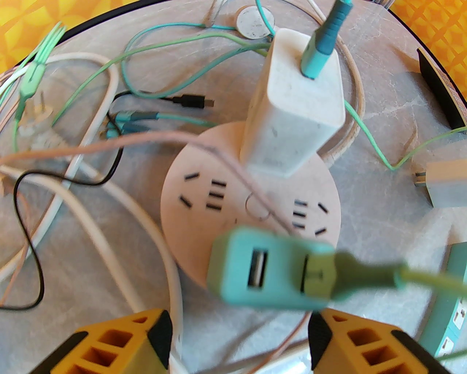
Should the operator aim the camera further left or right to push the teal plug located at <320, 47> out of the frame sooner?
Left.
If the teal plug located at <320, 47> were knocked straight sideways toward the farther of the photo's left and right edges, which edge would it head for, left or right?
Left.
